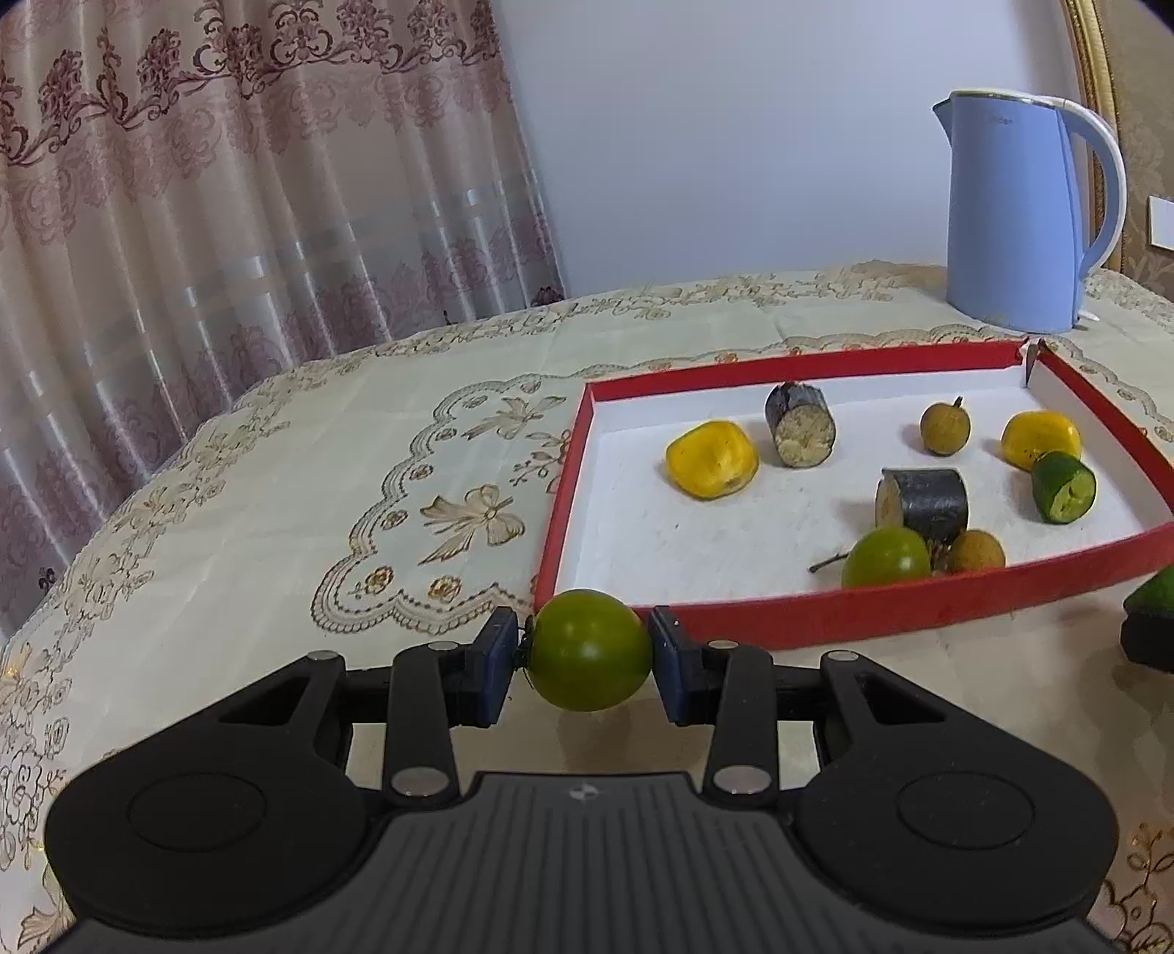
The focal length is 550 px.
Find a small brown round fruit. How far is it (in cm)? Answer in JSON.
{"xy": [943, 422], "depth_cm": 24.6}
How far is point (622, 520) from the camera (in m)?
0.273
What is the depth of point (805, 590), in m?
0.209
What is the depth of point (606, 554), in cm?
25.5
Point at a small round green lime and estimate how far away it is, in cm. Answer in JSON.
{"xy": [588, 660], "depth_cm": 12.9}
